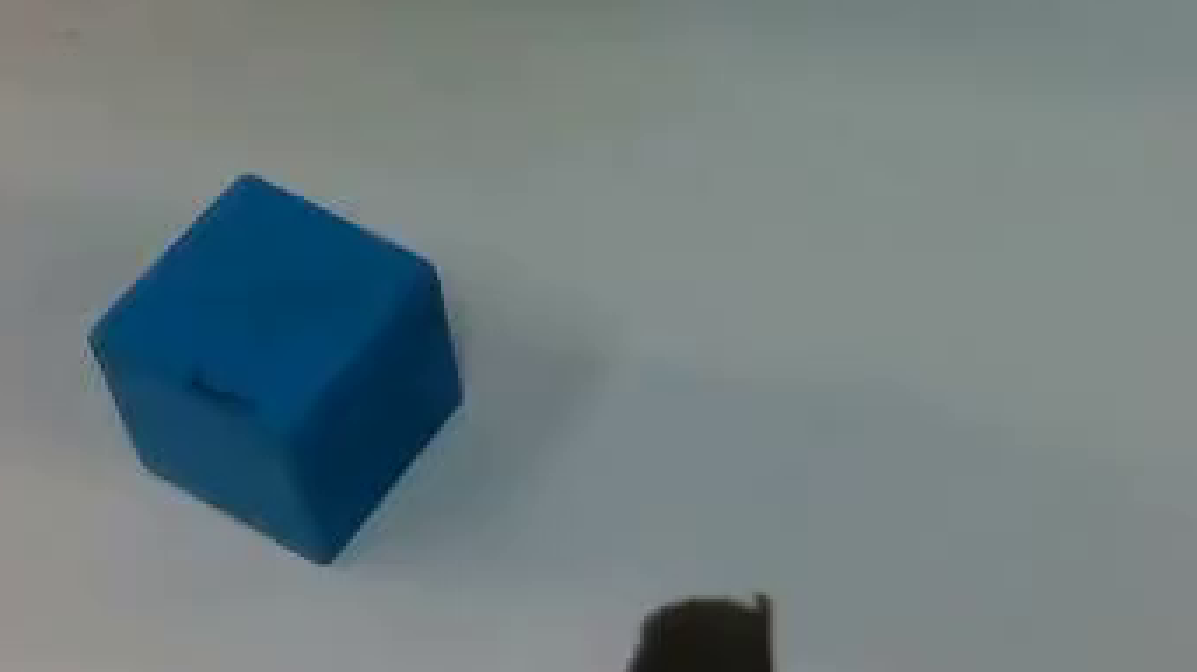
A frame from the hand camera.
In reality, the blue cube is 0.068 metres wide.
